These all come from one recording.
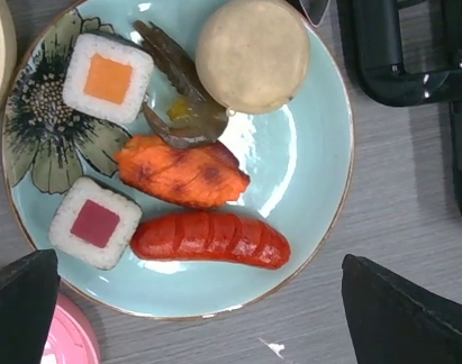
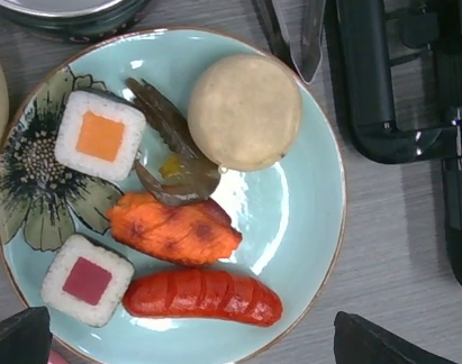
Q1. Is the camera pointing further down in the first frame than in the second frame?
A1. yes

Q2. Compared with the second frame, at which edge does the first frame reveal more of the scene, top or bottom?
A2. bottom

